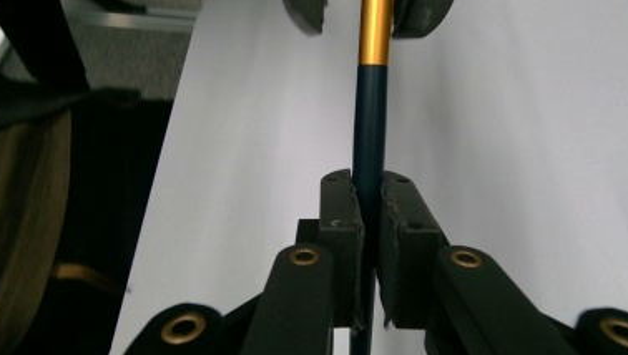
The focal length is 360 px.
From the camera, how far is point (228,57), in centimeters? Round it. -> ~25 centimeters
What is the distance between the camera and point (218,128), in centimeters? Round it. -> ~23 centimeters
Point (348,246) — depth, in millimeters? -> ~69 millimeters
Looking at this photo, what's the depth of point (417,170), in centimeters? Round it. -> ~22 centimeters
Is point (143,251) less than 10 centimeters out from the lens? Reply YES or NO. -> NO
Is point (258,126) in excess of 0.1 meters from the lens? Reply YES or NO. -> YES
